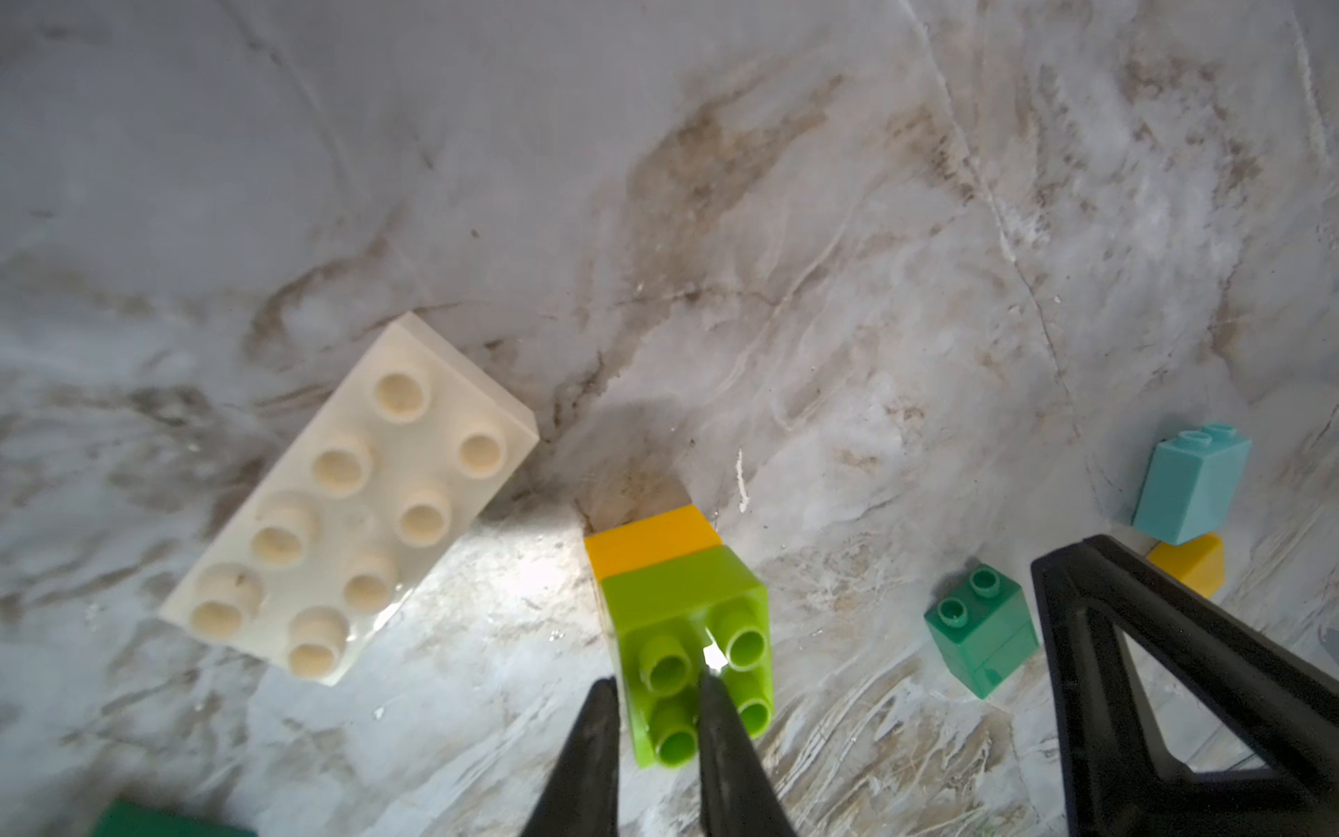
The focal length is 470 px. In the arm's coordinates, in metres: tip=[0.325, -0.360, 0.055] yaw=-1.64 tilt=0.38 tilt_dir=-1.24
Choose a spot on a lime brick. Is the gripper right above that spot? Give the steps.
Lime brick: pixel (688, 622)
Going straight down, the gripper lands at: (662, 702)
Gap right in the picture: about 0.005 m
Gap up in the picture: about 0.017 m
Picture right, in the arm's axes = (cos(yaw), sin(yaw)) = (cos(-1.64), sin(-1.64)) = (-0.069, -0.998)
Picture up, in the arm's axes = (-sin(yaw), cos(yaw)) = (0.998, -0.069)
Move = gap right * picture right + gap up * picture up = 0.005 * (-0.069, -0.998) + 0.017 * (0.998, -0.069) = (0.017, -0.006) m
Target = tip + move = (0.325, -0.360) + (0.017, -0.006) = (0.342, -0.366) m
Distance to move = sqrt(0.017^2 + (-0.006)^2) = 0.018 m
Lined up (within 0.02 m)? 0.018 < 0.02, so yes
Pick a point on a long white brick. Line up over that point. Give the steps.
Long white brick: pixel (346, 507)
Going straight down, the gripper lands at: (662, 702)
Gap right in the picture: about -0.052 m
Gap up in the picture: about 0.041 m
Picture right, in the arm's axes = (cos(yaw), sin(yaw)) = (cos(-1.64), sin(-1.64)) = (-0.069, -0.998)
Picture up, in the arm's axes = (-sin(yaw), cos(yaw)) = (0.998, -0.069)
Move = gap right * picture right + gap up * picture up = -0.052 * (-0.069, -0.998) + 0.041 * (0.998, -0.069) = (0.045, 0.049) m
Target = tip + move = (0.325, -0.360) + (0.045, 0.049) = (0.370, -0.311) m
Distance to move = sqrt(0.045^2 + 0.049^2) = 0.067 m
Lined up already (within 0.02 m)? 0.067 >= 0.02, so no
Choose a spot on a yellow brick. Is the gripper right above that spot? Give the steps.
Yellow brick: pixel (653, 538)
Going straight down, the gripper lands at: (662, 702)
Gap right in the picture: about 0.008 m
Gap up in the picture: about 0.020 m
Picture right, in the arm's axes = (cos(yaw), sin(yaw)) = (cos(-1.64), sin(-1.64)) = (-0.069, -0.998)
Picture up, in the arm's axes = (-sin(yaw), cos(yaw)) = (0.998, -0.069)
Move = gap right * picture right + gap up * picture up = 0.008 * (-0.069, -0.998) + 0.020 * (0.998, -0.069) = (0.019, -0.009) m
Target = tip + move = (0.325, -0.360) + (0.019, -0.009) = (0.344, -0.369) m
Distance to move = sqrt(0.019^2 + (-0.009)^2) = 0.021 m
Lined up (within 0.02 m)? 0.021 >= 0.02, so no
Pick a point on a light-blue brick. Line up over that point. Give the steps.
Light-blue brick: pixel (1190, 483)
Going straight down, the gripper lands at: (662, 702)
Gap right in the picture: about 0.232 m
Gap up in the picture: about 0.002 m
Picture right, in the arm's axes = (cos(yaw), sin(yaw)) = (cos(-1.64), sin(-1.64)) = (-0.069, -0.998)
Picture up, in the arm's axes = (-sin(yaw), cos(yaw)) = (0.998, -0.069)
Move = gap right * picture right + gap up * picture up = 0.232 * (-0.069, -0.998) + 0.002 * (0.998, -0.069) = (-0.014, -0.232) m
Target = tip + move = (0.325, -0.360) + (-0.014, -0.232) = (0.311, -0.592) m
Distance to move = sqrt((-0.014)^2 + (-0.232)^2) = 0.232 m
Lined up already (within 0.02 m)? 0.232 >= 0.02, so no
